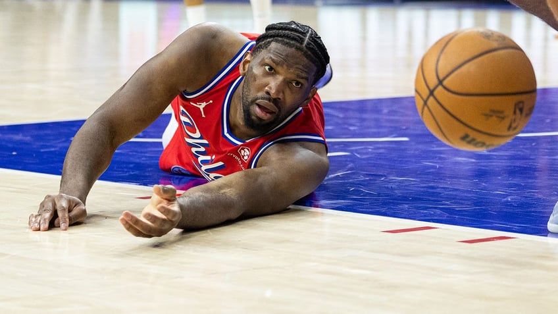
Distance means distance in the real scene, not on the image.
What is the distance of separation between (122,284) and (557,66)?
50.6 feet

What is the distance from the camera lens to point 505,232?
7.13 meters

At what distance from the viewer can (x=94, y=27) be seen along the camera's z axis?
101 ft

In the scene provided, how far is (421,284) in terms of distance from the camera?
224 inches

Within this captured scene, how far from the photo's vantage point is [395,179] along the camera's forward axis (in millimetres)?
9297

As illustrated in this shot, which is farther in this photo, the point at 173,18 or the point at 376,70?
the point at 173,18

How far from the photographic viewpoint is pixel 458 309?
17.0 feet

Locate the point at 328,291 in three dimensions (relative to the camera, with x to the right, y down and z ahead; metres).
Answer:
(0.15, 0.40, 5.52)

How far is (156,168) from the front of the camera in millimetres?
9945

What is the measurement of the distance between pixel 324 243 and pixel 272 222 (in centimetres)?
76

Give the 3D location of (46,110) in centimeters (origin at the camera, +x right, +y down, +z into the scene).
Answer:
(-171, -34, 1364)

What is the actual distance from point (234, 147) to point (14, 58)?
1288 cm

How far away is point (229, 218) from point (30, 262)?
1.38m

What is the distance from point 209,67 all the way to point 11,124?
4.21 metres

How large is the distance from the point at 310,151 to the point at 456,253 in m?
1.86

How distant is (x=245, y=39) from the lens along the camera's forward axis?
341 inches

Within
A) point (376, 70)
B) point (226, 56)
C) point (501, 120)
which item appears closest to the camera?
point (501, 120)

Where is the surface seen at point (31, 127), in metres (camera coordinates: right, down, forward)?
(-1.61, -0.19, 12.07)

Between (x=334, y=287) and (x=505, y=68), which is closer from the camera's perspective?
(x=334, y=287)

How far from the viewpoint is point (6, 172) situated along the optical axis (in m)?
9.34

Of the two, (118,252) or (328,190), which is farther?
(328,190)

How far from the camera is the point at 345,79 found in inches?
716

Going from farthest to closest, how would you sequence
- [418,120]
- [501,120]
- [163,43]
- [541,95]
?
1. [163,43]
2. [541,95]
3. [418,120]
4. [501,120]
